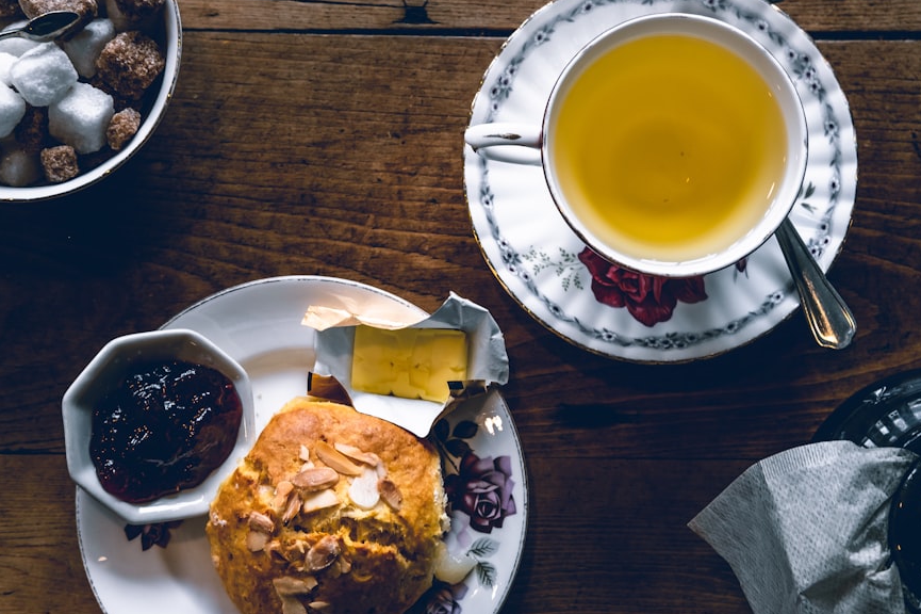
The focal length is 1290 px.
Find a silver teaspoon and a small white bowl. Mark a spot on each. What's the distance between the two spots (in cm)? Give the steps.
Silver teaspoon: pixel (816, 292), depth ≈ 44.9 cm
Small white bowl: pixel (110, 378), depth ≈ 47.6 cm
Difference across the image ≈ 25.5 cm
Depth difference = 47.6 - 44.9 = 2.7 cm
Straight-line distance = √(difference across the image² + depth difference²) = √(25.5² + 2.7²) = 25.6 cm
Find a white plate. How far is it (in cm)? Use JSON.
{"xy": [556, 247], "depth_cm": 46.7}
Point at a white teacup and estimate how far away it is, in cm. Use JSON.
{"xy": [667, 145], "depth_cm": 44.7}
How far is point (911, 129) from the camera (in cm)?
50.0
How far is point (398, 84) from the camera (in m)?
0.503
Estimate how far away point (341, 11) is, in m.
0.503
